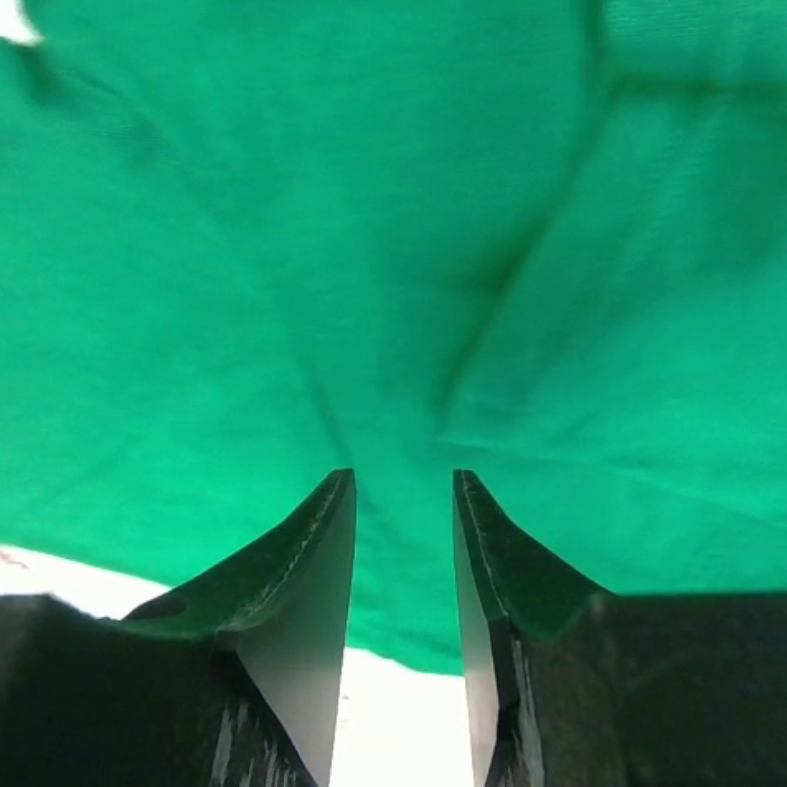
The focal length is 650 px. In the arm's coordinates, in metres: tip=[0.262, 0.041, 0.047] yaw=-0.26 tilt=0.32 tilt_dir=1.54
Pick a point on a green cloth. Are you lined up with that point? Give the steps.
Green cloth: pixel (609, 256)
Where the gripper would land: (415, 403)
Error right in the image: about 0.047 m
Error up in the image: about 0.042 m
Image right, in the arm's axes = (cos(yaw), sin(yaw)) = (cos(-0.26), sin(-0.26)) = (0.966, -0.257)
Image up, in the arm's axes = (-sin(yaw), cos(yaw)) = (0.257, 0.966)
Move = error right * image right + error up * image up = 0.047 * (0.966, -0.257) + 0.042 * (0.257, 0.966) = (0.056, 0.028) m
New position = tip + move = (0.262, 0.041) + (0.056, 0.028) = (0.318, 0.069) m
Distance to move = sqrt(0.056^2 + 0.028^2) = 0.063 m
Lined up (within 0.02 m)? 0.063 >= 0.02, so no
